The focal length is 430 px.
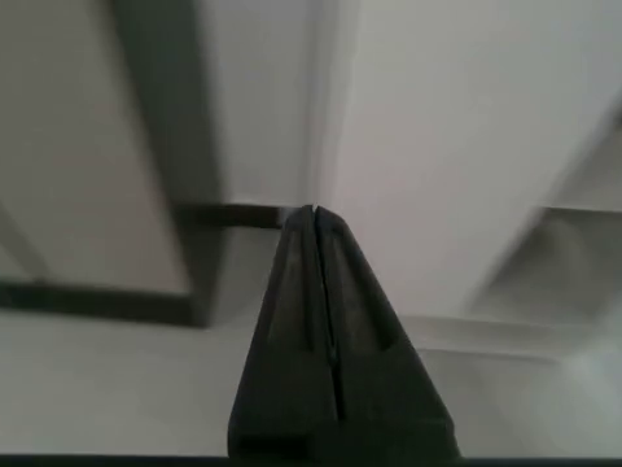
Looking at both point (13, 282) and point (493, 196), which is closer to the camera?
point (493, 196)

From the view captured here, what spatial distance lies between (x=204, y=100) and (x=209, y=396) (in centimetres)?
54.0

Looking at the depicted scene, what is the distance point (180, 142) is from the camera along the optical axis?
60.3cm

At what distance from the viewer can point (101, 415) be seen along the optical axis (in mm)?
750

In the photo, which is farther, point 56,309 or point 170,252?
point 56,309

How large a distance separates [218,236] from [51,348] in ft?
1.346

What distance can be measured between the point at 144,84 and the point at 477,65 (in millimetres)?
338

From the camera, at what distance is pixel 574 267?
0.790m

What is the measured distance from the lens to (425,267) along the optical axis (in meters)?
0.625

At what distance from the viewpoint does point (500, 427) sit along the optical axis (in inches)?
30.79

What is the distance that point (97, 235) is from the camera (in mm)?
602

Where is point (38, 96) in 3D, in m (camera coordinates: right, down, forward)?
(-0.284, -0.143, 0.421)

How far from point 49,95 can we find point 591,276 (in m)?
0.847

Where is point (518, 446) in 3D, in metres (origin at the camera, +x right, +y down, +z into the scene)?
(0.364, 0.375, 0.758)

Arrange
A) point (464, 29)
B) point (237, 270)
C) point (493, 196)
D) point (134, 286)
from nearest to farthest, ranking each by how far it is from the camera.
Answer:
point (464, 29), point (493, 196), point (134, 286), point (237, 270)

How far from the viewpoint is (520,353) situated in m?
0.844

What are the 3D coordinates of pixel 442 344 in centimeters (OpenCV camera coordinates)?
(25.7, 21.8, 84.6)

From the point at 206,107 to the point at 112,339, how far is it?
50.5 cm

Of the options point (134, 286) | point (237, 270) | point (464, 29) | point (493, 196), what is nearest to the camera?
point (464, 29)

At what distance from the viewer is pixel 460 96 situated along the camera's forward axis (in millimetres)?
407

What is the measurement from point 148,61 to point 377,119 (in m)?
0.261

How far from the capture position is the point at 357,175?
488mm
